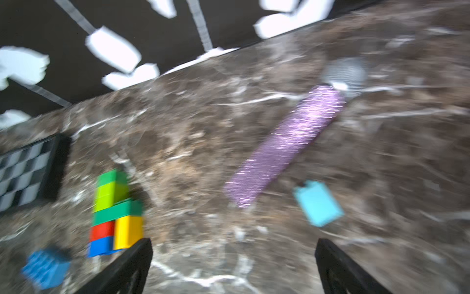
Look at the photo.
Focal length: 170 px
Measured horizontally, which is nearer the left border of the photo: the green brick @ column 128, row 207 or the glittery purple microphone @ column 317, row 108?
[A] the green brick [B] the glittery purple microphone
[A]
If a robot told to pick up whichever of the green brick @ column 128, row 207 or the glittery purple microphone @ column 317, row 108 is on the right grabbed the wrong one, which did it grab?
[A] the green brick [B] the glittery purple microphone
[A]
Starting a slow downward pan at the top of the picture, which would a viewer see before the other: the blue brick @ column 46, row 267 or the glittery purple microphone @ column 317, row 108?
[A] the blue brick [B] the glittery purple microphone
[B]
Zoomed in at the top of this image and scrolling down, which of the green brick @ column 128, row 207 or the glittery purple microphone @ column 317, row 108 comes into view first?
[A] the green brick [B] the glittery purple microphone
[B]
